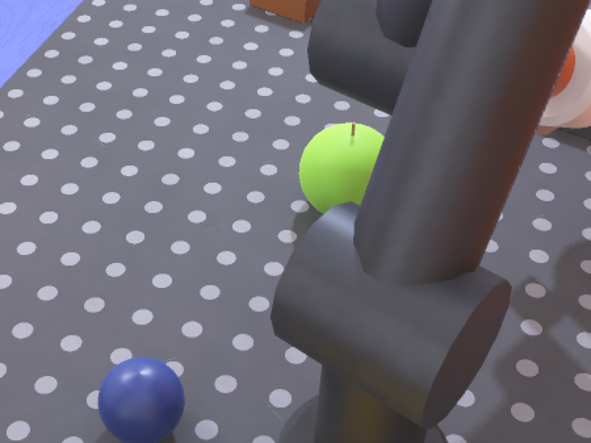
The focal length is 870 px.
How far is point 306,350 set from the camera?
0.39 meters

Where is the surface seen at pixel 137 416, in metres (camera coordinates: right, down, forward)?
(-0.087, 0.107, 0.474)

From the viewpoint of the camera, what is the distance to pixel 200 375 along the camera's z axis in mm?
546

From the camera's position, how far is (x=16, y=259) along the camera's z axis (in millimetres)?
614

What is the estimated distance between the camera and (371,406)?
396mm

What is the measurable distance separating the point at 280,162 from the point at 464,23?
0.39 meters

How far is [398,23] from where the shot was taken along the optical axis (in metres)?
0.42

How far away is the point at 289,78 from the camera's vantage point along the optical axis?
2.634 ft

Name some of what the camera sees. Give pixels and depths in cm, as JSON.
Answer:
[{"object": "ball", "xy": [141, 401], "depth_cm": 47.5}]

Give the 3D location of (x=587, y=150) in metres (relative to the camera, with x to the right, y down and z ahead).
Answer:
(0.239, -0.058, 0.737)

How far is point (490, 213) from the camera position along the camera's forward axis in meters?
0.35

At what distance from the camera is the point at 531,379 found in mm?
557
